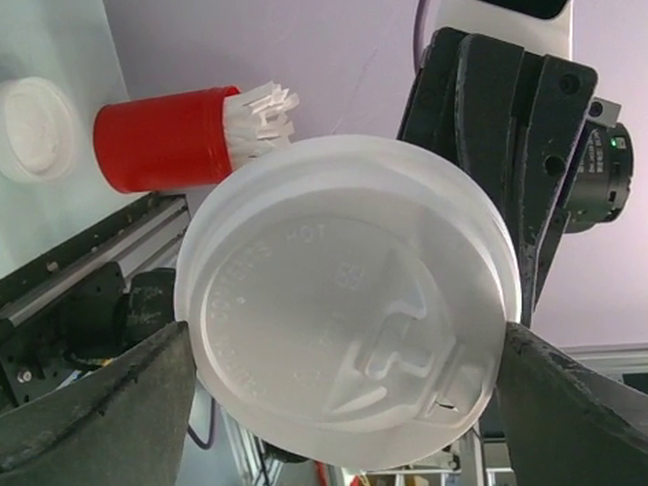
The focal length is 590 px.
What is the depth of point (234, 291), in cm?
14.0
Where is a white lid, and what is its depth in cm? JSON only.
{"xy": [349, 291], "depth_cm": 14.3}
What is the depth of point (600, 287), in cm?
80.5
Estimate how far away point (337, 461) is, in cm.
16.0
